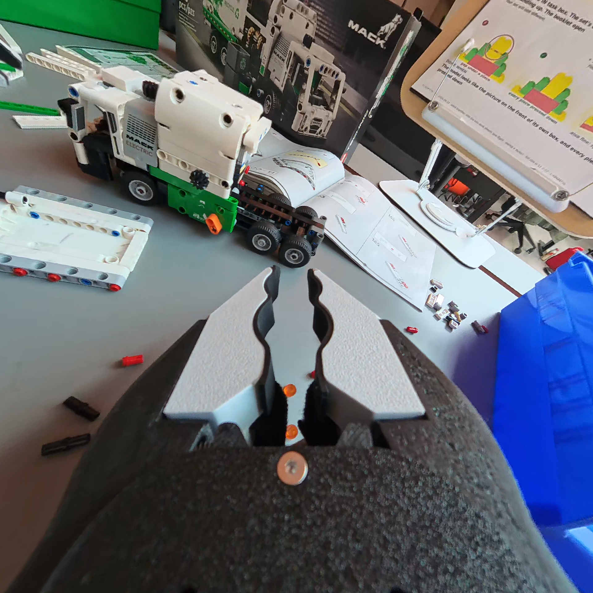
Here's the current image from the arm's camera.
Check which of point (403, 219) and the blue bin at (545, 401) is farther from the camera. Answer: Point (403, 219), it's more distant.
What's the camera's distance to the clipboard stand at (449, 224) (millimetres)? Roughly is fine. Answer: Estimated at 449 millimetres.
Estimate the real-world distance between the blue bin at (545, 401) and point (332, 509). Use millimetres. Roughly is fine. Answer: Approximately 232 millimetres.
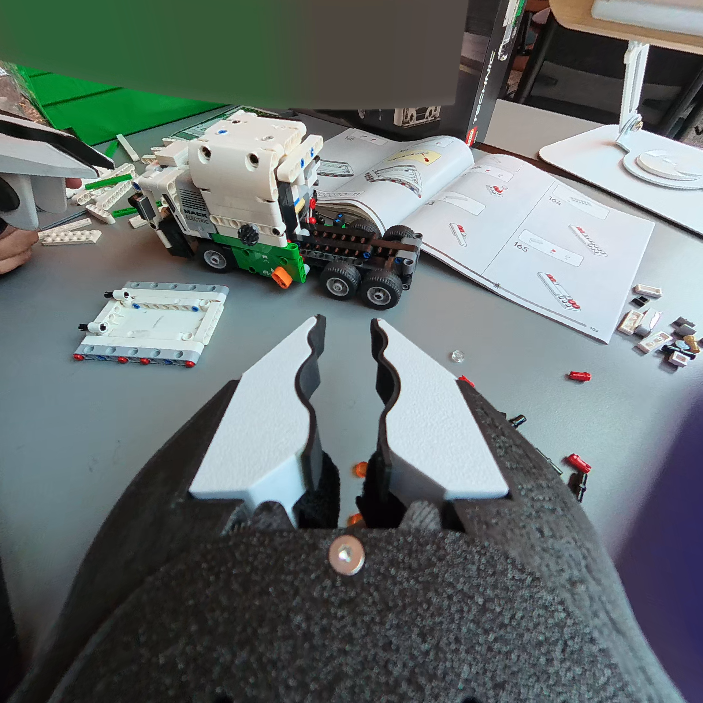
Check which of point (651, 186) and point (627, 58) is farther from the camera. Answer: Point (651, 186), it's more distant.
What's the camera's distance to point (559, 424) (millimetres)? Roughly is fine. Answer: Estimated at 173 millimetres.
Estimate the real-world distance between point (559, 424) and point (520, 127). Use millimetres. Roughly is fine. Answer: Approximately 442 millimetres.
